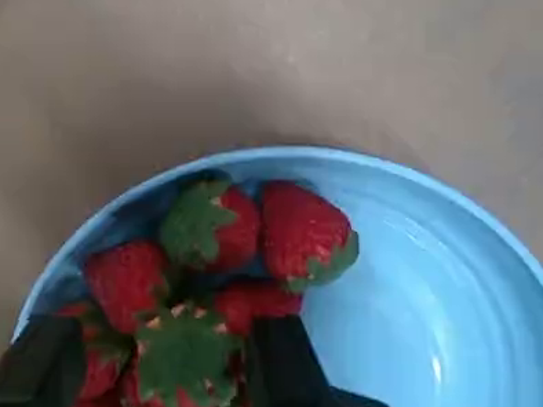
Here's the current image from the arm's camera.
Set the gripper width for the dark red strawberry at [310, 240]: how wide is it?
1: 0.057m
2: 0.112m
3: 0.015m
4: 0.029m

4

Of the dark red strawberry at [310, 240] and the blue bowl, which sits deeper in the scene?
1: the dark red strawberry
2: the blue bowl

2

